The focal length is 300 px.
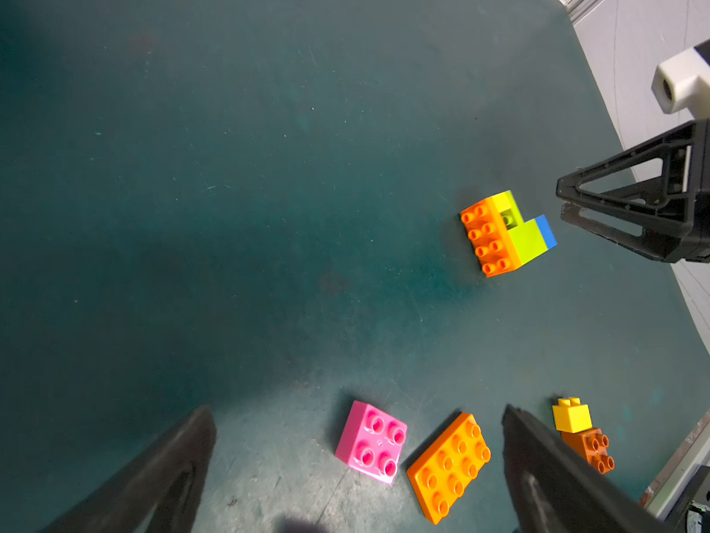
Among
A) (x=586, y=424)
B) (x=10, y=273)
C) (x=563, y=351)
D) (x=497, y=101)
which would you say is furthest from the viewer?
(x=497, y=101)

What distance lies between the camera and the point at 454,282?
0.252m

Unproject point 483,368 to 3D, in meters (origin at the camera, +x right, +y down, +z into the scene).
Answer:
(0.105, 0.078, 0.243)

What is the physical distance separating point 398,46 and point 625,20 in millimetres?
524

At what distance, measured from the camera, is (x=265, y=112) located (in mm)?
211

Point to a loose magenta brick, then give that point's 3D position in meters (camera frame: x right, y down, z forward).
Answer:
(373,443), at (0.011, 0.094, 0.172)

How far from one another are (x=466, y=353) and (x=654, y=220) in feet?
0.514

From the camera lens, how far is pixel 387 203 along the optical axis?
24.0 centimetres

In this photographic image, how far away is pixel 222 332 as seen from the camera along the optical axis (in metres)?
0.167

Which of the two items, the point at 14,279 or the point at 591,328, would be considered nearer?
the point at 14,279

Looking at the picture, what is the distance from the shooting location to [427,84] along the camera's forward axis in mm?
302

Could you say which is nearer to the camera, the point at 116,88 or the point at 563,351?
the point at 116,88

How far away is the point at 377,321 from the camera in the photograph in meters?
0.211

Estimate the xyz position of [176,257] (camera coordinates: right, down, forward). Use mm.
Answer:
(-98, -5, 166)

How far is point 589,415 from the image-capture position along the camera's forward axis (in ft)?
0.948

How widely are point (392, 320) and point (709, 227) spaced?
0.198 meters

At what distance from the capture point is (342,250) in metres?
0.212

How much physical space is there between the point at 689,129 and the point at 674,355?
369mm
